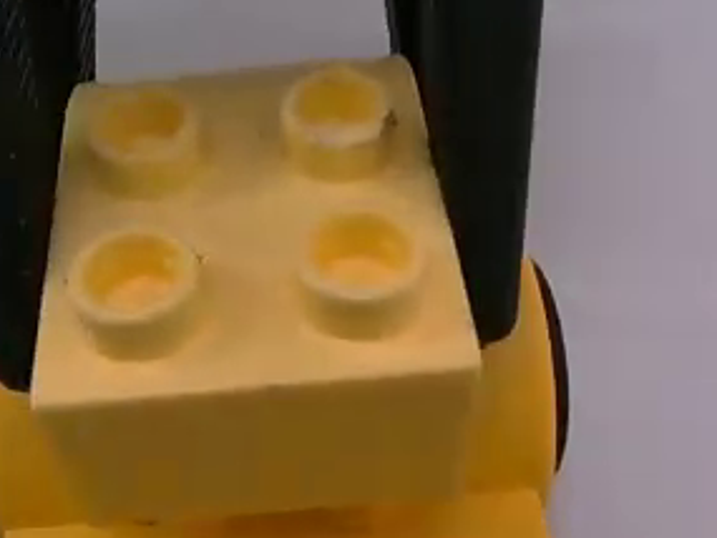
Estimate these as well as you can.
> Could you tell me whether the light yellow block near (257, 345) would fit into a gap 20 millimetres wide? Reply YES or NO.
NO
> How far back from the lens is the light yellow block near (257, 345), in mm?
Roughly 76 millimetres
